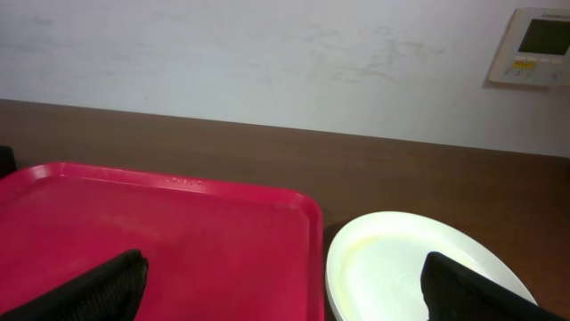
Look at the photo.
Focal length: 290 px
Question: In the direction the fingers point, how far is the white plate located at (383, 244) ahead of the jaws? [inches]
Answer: Roughly 7.4 inches

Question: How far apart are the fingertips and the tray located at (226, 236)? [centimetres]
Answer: Roughly 25.4 centimetres

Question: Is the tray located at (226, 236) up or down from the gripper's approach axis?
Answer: Down

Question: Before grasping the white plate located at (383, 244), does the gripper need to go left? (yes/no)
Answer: No

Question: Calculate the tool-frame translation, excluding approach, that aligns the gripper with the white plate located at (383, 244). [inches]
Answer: 4.5 inches right; 6.0 inches down

